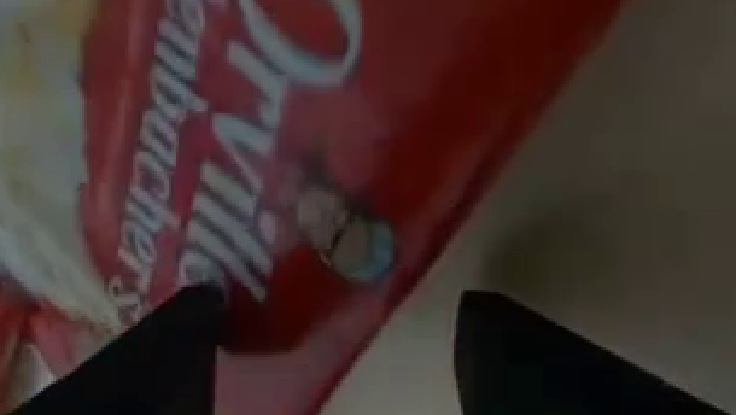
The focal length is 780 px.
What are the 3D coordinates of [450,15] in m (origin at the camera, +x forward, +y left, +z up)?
(0.075, -0.008, 0.018)

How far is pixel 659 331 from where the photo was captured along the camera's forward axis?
103 millimetres

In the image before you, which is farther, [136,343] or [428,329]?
[428,329]

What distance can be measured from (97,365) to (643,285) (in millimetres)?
66

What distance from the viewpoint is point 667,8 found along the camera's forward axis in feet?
0.279

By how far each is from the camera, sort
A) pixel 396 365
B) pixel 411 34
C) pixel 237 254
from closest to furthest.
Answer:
pixel 411 34 → pixel 237 254 → pixel 396 365

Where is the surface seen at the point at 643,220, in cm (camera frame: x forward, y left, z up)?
(9.7, -3.2, -0.2)

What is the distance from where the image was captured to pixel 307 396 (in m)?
0.107

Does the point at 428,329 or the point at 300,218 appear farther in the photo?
the point at 428,329

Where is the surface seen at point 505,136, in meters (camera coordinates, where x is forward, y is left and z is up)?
(0.080, -0.013, 0.007)

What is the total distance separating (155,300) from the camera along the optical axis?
11.2 cm

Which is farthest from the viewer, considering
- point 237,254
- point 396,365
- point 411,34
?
point 396,365

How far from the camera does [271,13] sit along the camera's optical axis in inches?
3.31

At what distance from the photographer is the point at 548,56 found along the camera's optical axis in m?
0.074

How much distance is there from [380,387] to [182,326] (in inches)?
1.90

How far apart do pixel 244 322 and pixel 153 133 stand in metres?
0.028

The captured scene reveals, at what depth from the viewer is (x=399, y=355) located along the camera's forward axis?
0.122 metres

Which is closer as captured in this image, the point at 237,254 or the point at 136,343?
the point at 136,343

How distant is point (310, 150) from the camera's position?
0.089m

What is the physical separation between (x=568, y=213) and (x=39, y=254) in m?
0.081

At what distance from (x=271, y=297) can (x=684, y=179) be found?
51 mm

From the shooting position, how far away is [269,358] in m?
0.106

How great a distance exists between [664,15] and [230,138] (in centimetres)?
5.0
